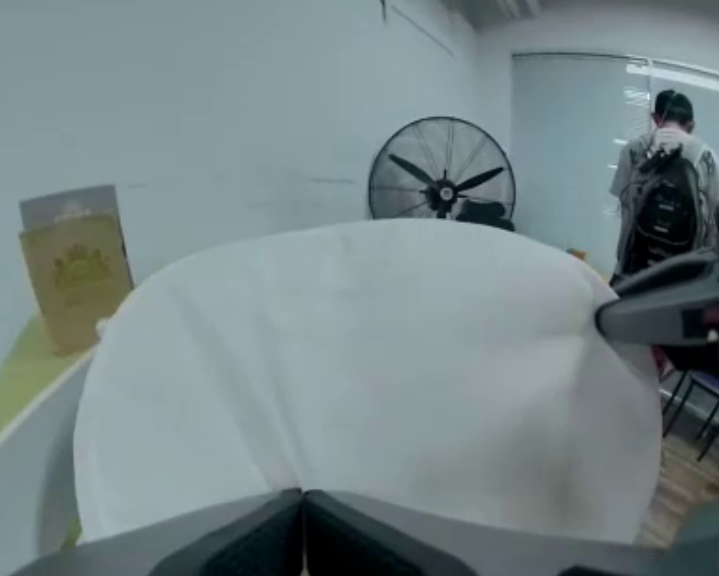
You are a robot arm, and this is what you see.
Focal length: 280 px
- distance camera pixel (234, 147)
Use mm. Don't use digits.
- nine hundred fifty-eight millimetres
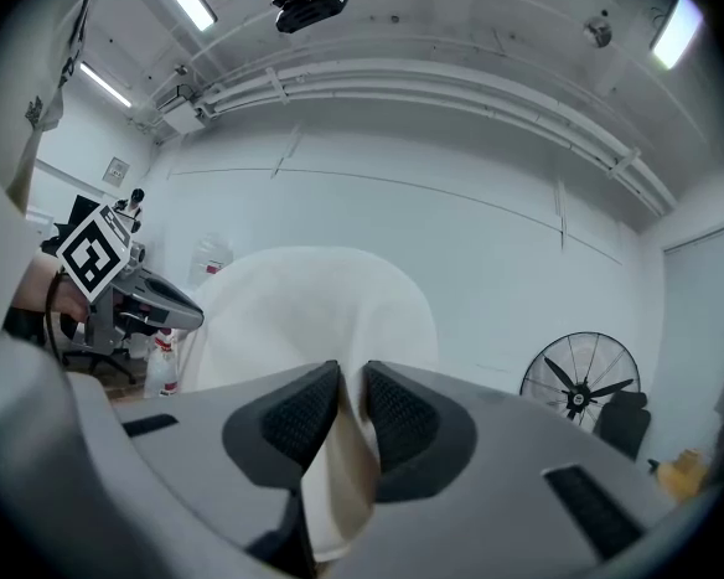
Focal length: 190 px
- distance camera pixel (484, 289)
Use mm. Don't use digits.
- one thousand one hundred fourteen millimetres
